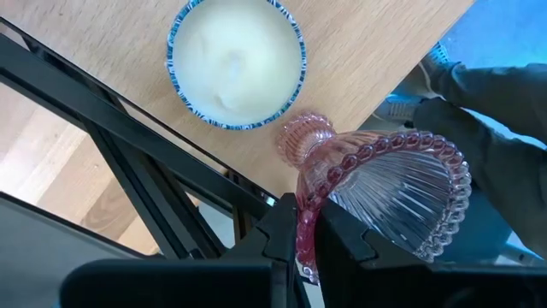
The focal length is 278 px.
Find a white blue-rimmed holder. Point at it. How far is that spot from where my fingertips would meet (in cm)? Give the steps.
Where the fingertips would meet: pixel (301, 205), depth ≈ 11.0 cm
White blue-rimmed holder: pixel (235, 63), depth ≈ 12.6 cm
Forward = object depth − fingertip depth = 12.6 − 11.0 = 1.6 cm
Right of the fingertips ≈ -2.9 cm
Down from the fingertips ≈ -6.2 cm
Total distance = √(forward² + right² + down²) = √(1.6² + (-2.9)² + (-6.2)²) = 7.0 cm
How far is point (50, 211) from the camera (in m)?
0.312
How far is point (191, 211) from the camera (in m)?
0.156
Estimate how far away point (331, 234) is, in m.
0.073
